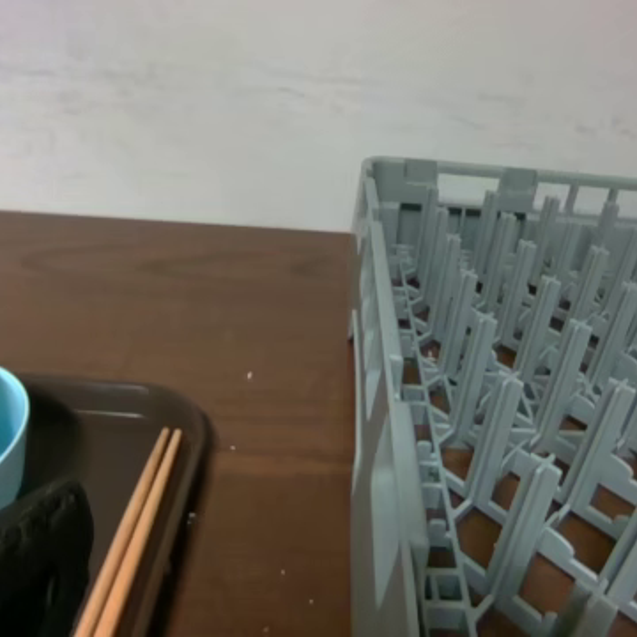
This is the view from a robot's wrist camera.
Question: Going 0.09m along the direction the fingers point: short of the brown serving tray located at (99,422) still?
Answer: Yes.

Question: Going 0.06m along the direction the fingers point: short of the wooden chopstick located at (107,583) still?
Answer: Yes.

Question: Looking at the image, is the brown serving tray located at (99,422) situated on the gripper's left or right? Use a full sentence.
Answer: Aligning the TCP with the brown serving tray located at (99,422) requires a shift to the left.

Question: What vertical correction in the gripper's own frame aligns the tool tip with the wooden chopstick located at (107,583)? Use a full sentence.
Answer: The up/down offset of the wooden chopstick located at (107,583) from the tool axis, in the gripper frame, is 0.135m down.

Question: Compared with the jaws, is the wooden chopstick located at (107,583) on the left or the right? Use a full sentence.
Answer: The lateral correction needed for the wooden chopstick located at (107,583) is to the left.

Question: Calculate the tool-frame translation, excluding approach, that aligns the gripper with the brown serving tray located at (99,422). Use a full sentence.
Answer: To center the brown serving tray located at (99,422) on the tool axis, the gripper moves 0.154m to the left and 0.128m down.

